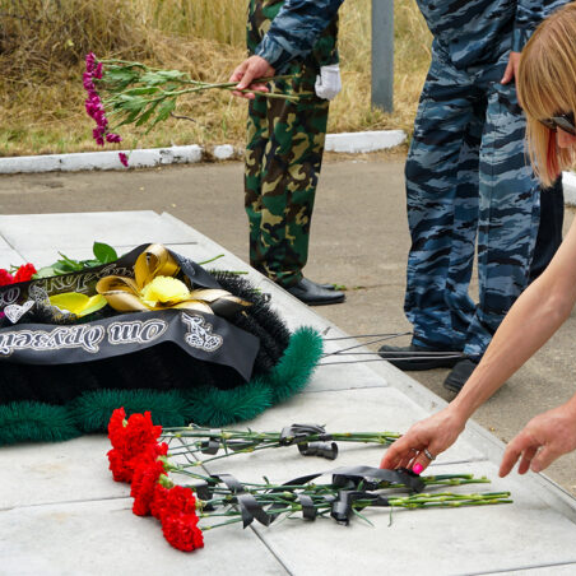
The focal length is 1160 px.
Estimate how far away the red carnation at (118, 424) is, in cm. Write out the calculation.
Endpoints: (122, 407), (113, 447)
True size ≈ 8.3 cm
Apparent size = sqrt((122 - 113)^2 + (447 - 407)^2) = 41 px
Depth = focal length * true size / apparent size = 1160 * 8.3 / 41 = 234.8 cm
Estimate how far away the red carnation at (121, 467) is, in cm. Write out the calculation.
Endpoints: (117, 449), (123, 483)
True size ≈ 6.8 cm
Apparent size = sqrt((123 - 117)^2 + (483 - 449)^2) = 35 px
Depth = focal length * true size / apparent size = 1160 * 6.8 / 35 = 225.4 cm
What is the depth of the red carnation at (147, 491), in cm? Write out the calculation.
Endpoints: (156, 459), (136, 515)
True size ≈ 10.9 cm
Apparent size = sqrt((156 - 136)^2 + (515 - 459)^2) = 59 px
Depth = focal length * true size / apparent size = 1160 * 10.9 / 59 = 214.3 cm
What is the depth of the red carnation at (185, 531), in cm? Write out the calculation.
Endpoints: (162, 533), (203, 533)
True size ≈ 7.0 cm
Apparent size = 203 - 162 = 41 px
Depth = focal length * true size / apparent size = 1160 * 7.0 / 41 = 198.0 cm
